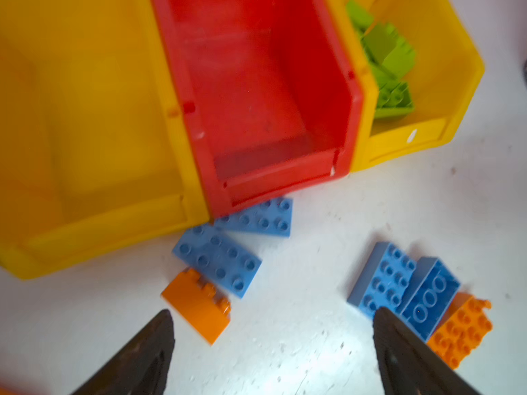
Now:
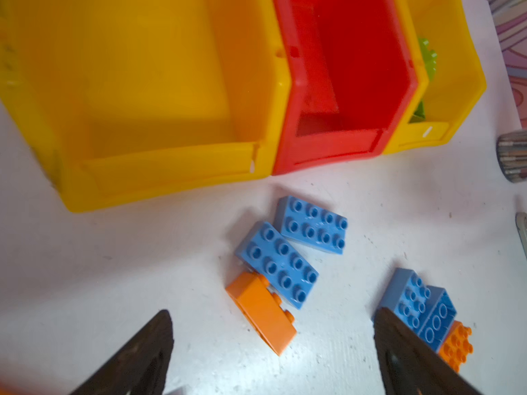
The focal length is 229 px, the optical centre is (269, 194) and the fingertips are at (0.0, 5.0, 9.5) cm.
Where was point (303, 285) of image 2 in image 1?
[243, 274]
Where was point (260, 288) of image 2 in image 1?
[185, 282]
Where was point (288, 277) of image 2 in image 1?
[220, 267]
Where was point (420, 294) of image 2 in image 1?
[402, 266]
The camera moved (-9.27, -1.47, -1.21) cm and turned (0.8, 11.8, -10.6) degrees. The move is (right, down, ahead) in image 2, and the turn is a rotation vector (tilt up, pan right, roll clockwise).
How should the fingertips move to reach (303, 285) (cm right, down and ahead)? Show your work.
Match in image 1: (243, 274)
Lens distortion: small
Without the rotation = (243, 274) rotated by (-0.8, -11.8, 10.6) degrees = (178, 271)
Shift in x = 178 - 303 = -125 px
Pixels from centre = 178 - 269 = -91 px
Depth = (focal length · move right - pixels from centre · move ahead) / shift = (229 · (-9.27) - (-91) · (-1.21)) / (-125) = (-2122.83 - 110.11) / (-125) = -2232.94 / (-125) = 17.9 cm
Right of the camera ≈ 2.7 cm
Down from the camera ≈ 6.7 cm
Offset = (right, down, depth) - fingertips = (2.7, 6.7, 17.9) - (0.0, 5.0, 9.5) = (2.7, 1.7, 8.4) cm
Is that point where the fingertips would close? no
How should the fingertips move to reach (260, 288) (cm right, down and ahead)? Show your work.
Match in image 1: (185, 282)
Lens distortion: small
Without the rotation = (185, 282) rotated by (-0.8, -11.8, 10.6) degrees = (108, 272)
Shift in x = 108 - 260 = -152 px
Pixels from centre = 108 - 269 = -161 px
Depth = (focal length · move right - pixels from centre · move ahead) / shift = (229 · (-9.27) - (-161) · (-1.21)) / (-152) = (-2122.83 - 194.81) / (-152) = -2317.64 / (-152) = 15.2 cm
Right of the camera ≈ -0.6 cm
Down from the camera ≈ 5.9 cm
Offset = (right, down, depth) - fingertips = (-0.6, 5.9, 15.2) - (0.0, 5.0, 9.5) = (-0.6, 0.9, 5.7) cm
Is that point where the fingertips would close? no
